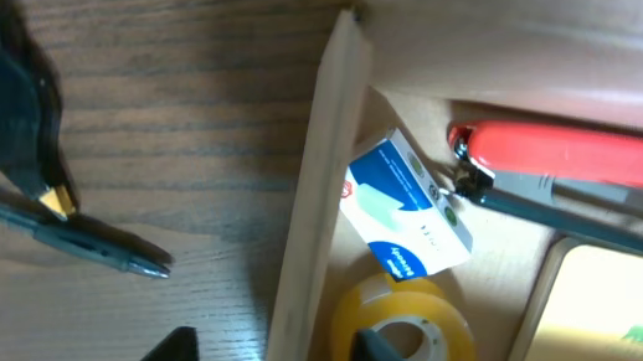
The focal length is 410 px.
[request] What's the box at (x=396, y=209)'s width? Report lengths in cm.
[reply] 3 centimeters
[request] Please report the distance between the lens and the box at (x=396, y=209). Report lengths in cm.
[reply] 14 centimeters
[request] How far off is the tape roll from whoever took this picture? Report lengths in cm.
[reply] 15 centimeters
